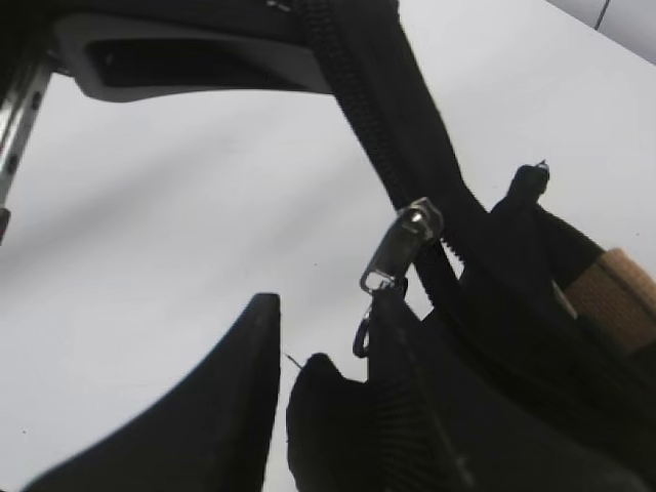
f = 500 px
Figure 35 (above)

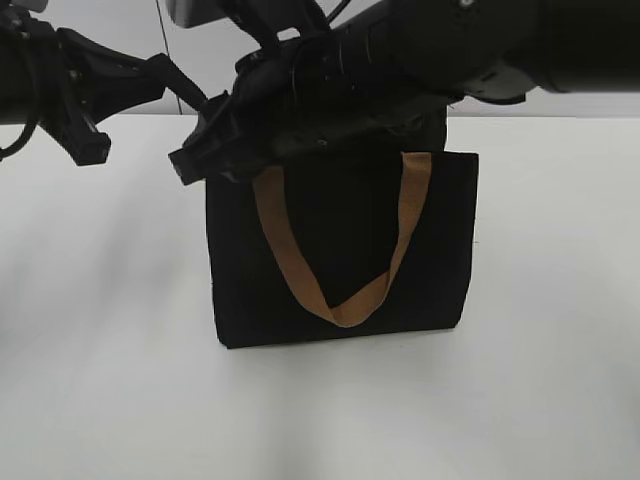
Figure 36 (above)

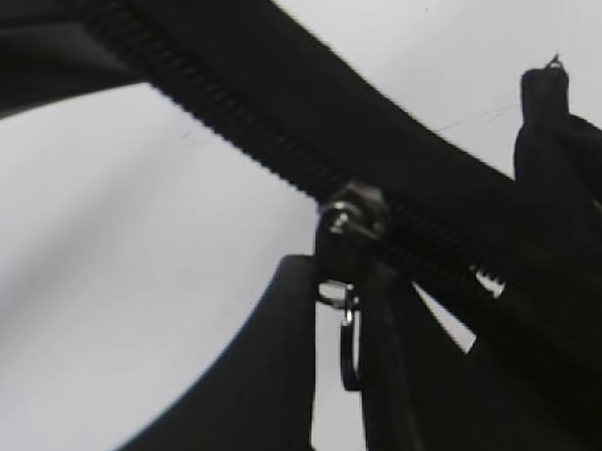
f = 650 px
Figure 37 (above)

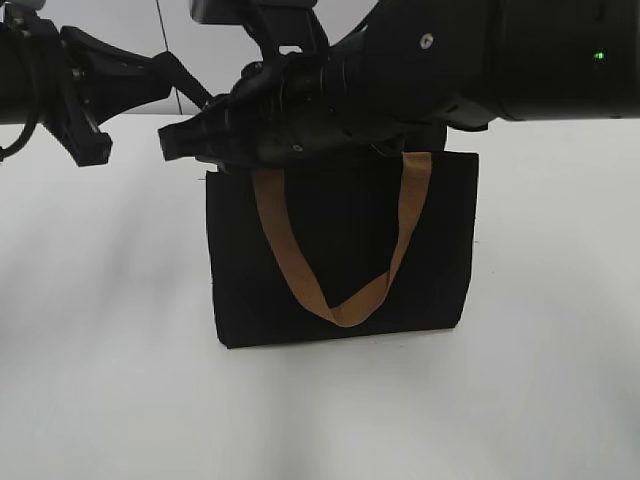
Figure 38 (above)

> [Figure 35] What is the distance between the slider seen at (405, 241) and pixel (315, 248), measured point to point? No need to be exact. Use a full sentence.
A string stretched from the slider seen at (405, 241) to pixel (315, 248) would measure 10 inches.
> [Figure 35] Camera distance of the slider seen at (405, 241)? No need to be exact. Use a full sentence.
Looking through the camera, the slider seen at (405, 241) is about 5 inches away.
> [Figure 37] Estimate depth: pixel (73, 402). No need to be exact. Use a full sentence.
The estimated depth of pixel (73, 402) from the camera is 14 inches.
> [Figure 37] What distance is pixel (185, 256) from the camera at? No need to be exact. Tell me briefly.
The camera is separated from pixel (185, 256) by 15 inches.
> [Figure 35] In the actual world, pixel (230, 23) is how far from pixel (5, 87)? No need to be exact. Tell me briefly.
The estimated distance from pixel (5, 87) to pixel (230, 23) is 2 inches.
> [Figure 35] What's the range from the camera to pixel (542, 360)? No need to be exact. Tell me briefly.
From the lens, pixel (542, 360) is about 5 inches away.
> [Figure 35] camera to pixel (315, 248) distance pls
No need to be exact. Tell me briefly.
Measured from the camera, pixel (315, 248) is 14 inches away.
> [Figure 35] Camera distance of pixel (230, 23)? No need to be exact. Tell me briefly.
Looking through the camera, pixel (230, 23) is about 4 inches away.
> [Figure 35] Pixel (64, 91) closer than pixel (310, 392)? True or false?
False
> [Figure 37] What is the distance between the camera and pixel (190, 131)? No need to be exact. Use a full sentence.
The distance from the camera to pixel (190, 131) comes out to 16 inches.
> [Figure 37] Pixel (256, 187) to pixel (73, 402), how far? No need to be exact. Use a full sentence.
A string stretched from pixel (256, 187) to pixel (73, 402) would measure 6 inches.
